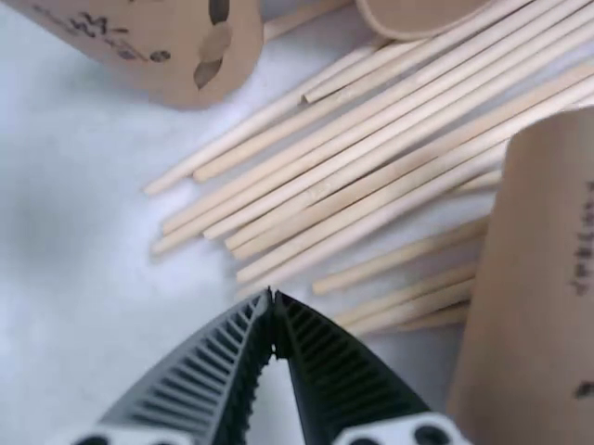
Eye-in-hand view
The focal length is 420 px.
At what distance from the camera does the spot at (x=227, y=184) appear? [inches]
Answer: Its depth is about 5.8 in.
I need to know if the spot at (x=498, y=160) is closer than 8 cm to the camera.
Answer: No.
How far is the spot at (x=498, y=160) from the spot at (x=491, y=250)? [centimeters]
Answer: approx 5.7 cm
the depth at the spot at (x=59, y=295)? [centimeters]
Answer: Looks like 15.0 cm.
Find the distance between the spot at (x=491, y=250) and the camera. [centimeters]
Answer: 9.4 cm, roughly.
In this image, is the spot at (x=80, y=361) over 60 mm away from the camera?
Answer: Yes.
